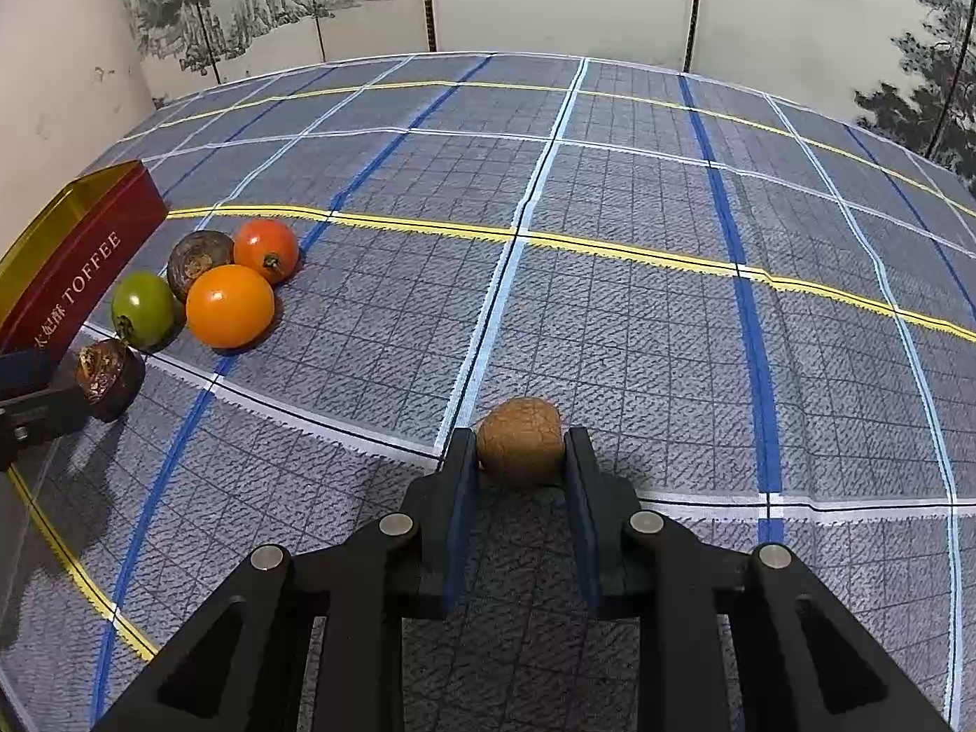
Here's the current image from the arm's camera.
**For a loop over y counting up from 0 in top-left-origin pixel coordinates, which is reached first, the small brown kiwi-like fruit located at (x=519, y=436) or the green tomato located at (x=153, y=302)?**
the green tomato

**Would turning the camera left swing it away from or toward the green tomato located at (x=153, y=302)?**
toward

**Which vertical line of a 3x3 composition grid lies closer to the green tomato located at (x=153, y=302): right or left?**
left

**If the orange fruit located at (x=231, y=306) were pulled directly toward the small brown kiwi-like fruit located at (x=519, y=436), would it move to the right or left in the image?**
right

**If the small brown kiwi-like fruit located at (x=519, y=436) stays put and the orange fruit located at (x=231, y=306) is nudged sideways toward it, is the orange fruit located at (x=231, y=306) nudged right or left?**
right

